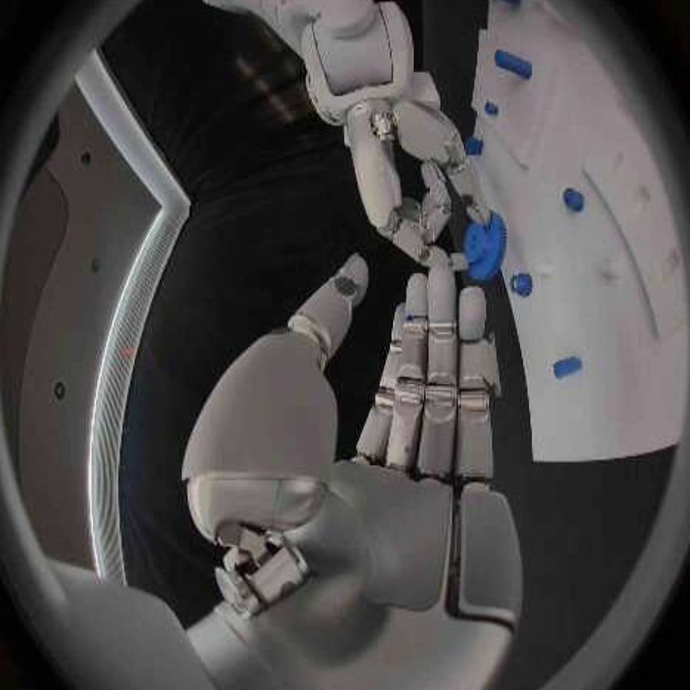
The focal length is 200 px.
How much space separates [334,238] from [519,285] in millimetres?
781

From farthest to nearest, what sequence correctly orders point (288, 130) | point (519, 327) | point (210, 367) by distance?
1. point (288, 130)
2. point (210, 367)
3. point (519, 327)

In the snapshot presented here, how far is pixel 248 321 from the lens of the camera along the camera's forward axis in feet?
2.636

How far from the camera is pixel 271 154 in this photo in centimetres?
119.9

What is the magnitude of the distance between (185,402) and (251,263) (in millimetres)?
620

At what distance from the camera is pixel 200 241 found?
114.2 cm

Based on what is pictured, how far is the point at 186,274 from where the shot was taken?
1057 millimetres

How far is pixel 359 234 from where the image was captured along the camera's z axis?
2.682 ft

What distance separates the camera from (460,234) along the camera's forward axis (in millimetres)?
398

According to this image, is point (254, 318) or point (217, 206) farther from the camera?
point (217, 206)

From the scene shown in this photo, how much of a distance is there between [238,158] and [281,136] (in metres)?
0.409

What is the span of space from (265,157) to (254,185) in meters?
0.240

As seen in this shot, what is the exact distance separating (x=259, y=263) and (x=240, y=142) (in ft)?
3.409

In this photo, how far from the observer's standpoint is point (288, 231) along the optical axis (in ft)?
3.050

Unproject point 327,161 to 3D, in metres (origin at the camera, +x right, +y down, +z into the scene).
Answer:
(-0.112, -0.918, 1.063)

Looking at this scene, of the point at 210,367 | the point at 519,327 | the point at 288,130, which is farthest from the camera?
the point at 288,130

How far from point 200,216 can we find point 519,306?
77.44 inches

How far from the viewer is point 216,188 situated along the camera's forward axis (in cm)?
135.5

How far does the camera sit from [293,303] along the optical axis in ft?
2.555

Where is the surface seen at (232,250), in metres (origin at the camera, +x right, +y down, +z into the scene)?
(-0.638, -0.433, 0.997)

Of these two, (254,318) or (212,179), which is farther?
(212,179)

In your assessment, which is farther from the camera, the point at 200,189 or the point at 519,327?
the point at 200,189

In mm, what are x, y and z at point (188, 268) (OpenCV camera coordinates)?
(-1051, -416, 1075)
